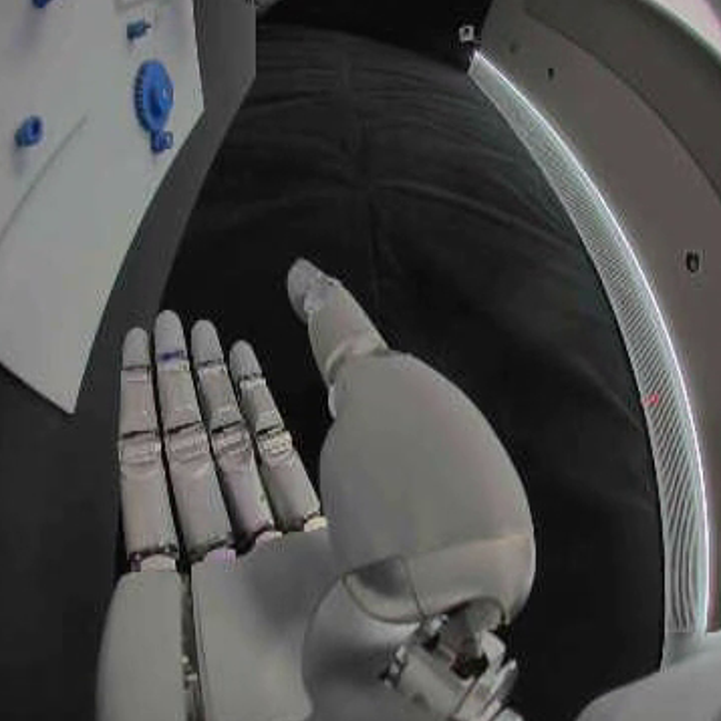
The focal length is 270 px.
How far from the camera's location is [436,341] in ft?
2.341

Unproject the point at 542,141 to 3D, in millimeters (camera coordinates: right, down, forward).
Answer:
(1168, -1084, 1289)

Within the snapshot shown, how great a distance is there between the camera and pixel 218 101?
36.6 centimetres

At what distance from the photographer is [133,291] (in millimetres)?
224

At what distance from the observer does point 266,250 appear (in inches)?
28.04

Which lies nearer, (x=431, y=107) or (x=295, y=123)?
(x=295, y=123)

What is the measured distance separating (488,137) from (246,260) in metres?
1.471

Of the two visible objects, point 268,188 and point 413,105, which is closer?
point 268,188

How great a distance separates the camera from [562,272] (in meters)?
0.973

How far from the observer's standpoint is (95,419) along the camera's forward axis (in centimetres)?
16.9

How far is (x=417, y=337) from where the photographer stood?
0.706m

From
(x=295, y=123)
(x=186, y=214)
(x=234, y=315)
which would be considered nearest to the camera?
(x=186, y=214)

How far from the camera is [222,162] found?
0.825 metres

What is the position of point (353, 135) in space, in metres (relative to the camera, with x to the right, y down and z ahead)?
(-0.012, -0.765, 1.004)

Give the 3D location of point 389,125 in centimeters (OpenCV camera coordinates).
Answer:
(15.8, -88.0, 109.4)

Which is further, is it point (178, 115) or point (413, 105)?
point (413, 105)

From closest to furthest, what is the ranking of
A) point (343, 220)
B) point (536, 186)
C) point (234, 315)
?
point (234, 315) → point (343, 220) → point (536, 186)

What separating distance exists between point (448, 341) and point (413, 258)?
0.763 feet

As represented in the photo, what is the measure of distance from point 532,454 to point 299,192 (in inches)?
37.85

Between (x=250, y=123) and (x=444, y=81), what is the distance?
149.9cm

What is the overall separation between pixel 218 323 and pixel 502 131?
186.5 centimetres

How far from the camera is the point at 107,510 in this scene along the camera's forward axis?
0.593ft

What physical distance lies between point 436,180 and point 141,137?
104.5 centimetres
